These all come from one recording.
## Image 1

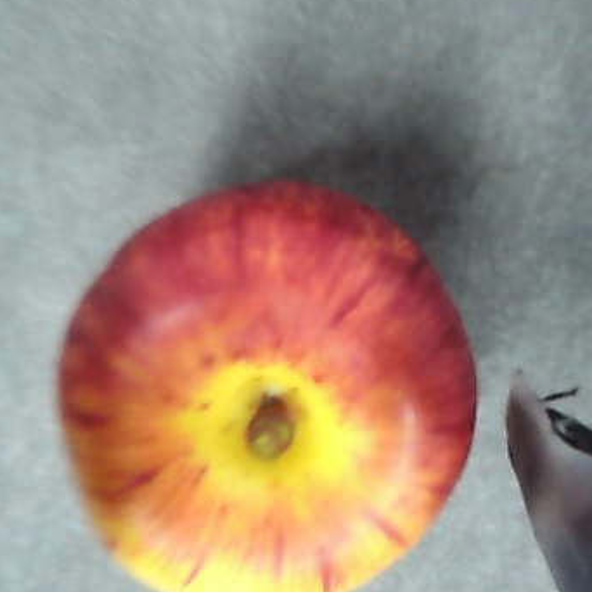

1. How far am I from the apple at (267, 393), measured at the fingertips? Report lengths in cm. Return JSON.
{"estimate_cm": 1.4}
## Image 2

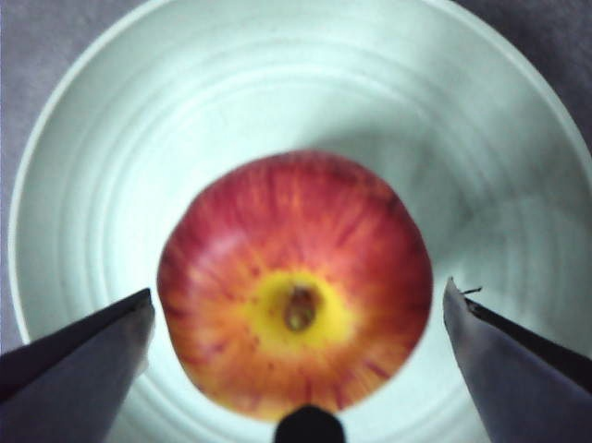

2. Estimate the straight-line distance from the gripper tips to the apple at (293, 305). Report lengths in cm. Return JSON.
{"estimate_cm": 4.0}
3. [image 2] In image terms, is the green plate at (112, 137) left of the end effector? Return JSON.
{"estimate": true}
